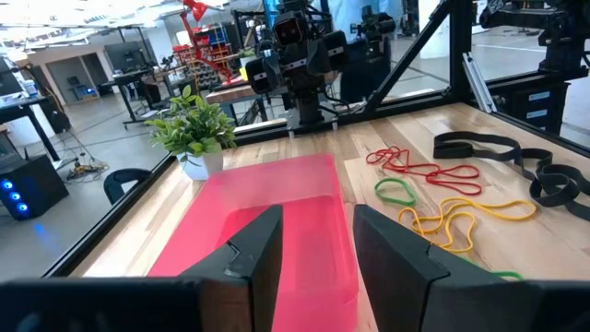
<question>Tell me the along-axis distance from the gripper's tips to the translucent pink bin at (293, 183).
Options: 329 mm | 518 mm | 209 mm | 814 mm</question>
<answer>329 mm</answer>
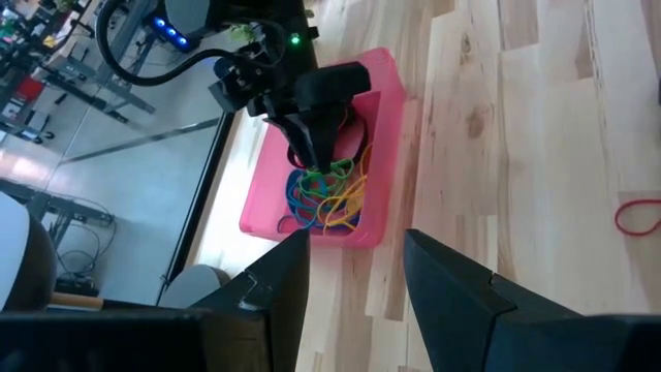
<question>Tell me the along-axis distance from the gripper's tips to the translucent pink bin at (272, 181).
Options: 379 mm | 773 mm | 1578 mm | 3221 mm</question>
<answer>379 mm</answer>
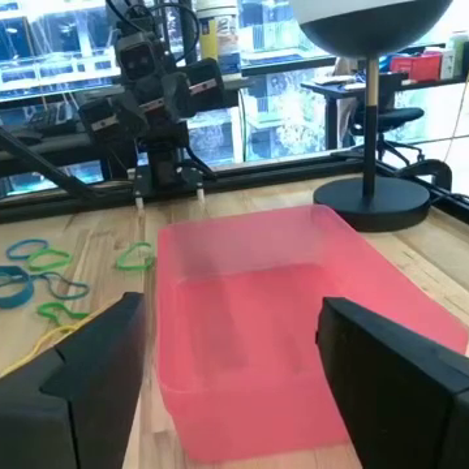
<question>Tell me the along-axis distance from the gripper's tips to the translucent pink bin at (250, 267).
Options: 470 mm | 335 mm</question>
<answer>335 mm</answer>
